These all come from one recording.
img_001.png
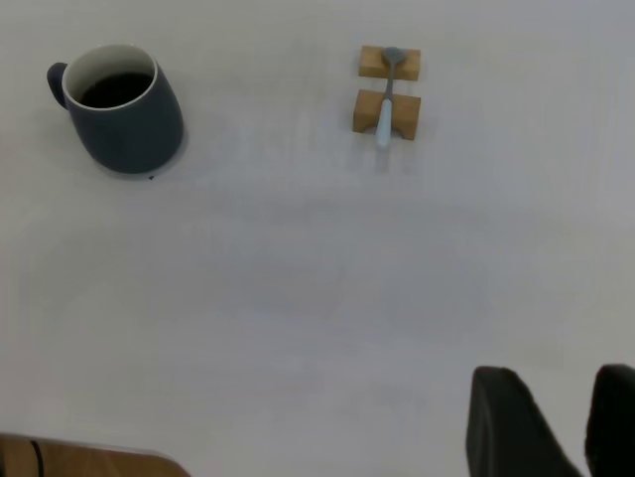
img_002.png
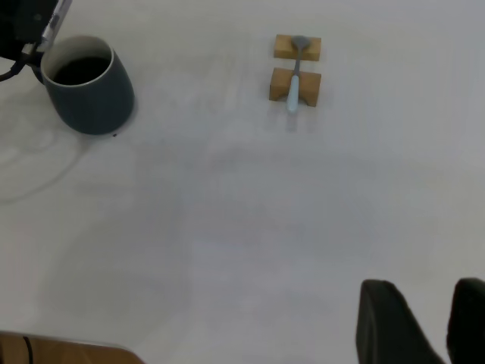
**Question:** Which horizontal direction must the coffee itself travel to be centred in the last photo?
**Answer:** right

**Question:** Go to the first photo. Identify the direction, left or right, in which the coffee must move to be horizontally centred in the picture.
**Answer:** right

